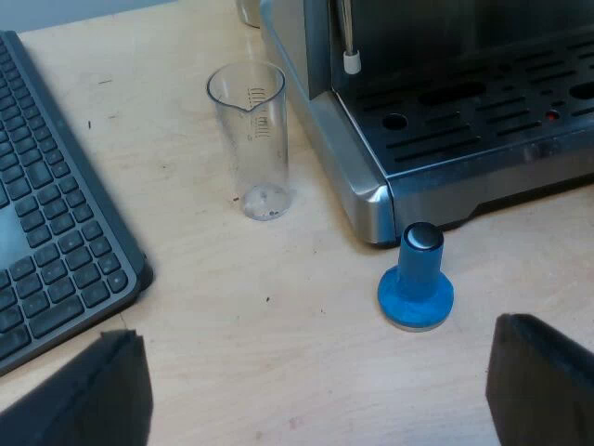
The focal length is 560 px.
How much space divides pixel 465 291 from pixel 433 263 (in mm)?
65

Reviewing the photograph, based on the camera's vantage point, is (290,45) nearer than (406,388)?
No

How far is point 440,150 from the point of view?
407 millimetres

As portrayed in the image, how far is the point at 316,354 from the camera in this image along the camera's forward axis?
369mm

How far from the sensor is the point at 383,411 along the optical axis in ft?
1.120

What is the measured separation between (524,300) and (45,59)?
54.9 cm

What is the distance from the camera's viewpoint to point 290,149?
0.501 metres

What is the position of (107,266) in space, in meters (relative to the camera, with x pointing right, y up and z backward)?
(-0.141, -0.021, -0.403)

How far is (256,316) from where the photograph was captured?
1.280ft

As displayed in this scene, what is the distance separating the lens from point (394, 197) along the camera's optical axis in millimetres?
384

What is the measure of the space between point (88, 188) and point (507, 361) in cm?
41.3

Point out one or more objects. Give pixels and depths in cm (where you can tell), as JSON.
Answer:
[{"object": "espresso machine", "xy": [445, 121], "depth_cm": 42.6}, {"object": "clear measuring glass", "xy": [251, 139]}, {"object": "blue tamper", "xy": [416, 283], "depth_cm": 35.5}, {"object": "steam wand", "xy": [350, 38], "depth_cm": 41.5}, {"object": "dark keyboard", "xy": [46, 232], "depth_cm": 43.2}]

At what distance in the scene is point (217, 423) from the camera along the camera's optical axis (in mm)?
343

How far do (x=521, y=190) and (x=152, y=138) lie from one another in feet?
1.060

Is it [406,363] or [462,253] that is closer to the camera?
[406,363]

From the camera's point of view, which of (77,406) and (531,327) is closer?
(77,406)

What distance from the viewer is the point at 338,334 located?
14.84 inches

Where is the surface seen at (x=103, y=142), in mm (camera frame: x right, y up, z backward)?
(-186, 87, -524)
